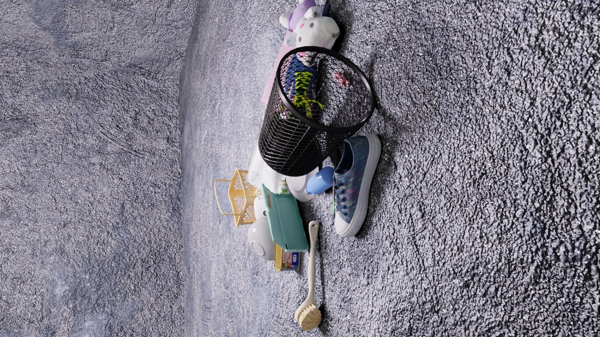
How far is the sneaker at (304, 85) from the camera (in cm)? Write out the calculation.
Opposite edges: (305, 51), (307, 117)
True size across the view ≈ 17.7 cm
Size in the image = √((307 - 305)² + (117 - 51)²) = 66 px
Focal length ≈ 430 px
Distance = focal length · true size / size in the image = 430 · 17.7 / 66 = 115.3 cm
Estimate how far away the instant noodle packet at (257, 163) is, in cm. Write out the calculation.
Opposite edges: (261, 123), (247, 180)
True size across the view ≈ 18.2 cm
Size in the image = √((261 - 247)² + (180 - 123)²) = 59 px
Distance = focal length · true size / size in the image = 430 · 18.2 / 59 = 132.6 cm
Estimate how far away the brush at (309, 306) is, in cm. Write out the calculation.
Opposite edges: (309, 223), (308, 330)
True size across the view ≈ 27.1 cm
Size in the image = √((309 - 308)² + (330 - 223)²) = 107 px
Distance = focal length · true size / size in the image = 430 · 27.1 / 107 = 108.9 cm
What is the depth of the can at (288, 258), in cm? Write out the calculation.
Opposite edges: (277, 244), (277, 271)
True size across the view ≈ 7.5 cm
Size in the image = 271 - 244 = 27 px
Distance = focal length · true size / size in the image = 430 · 7.5 / 27 = 119.4 cm
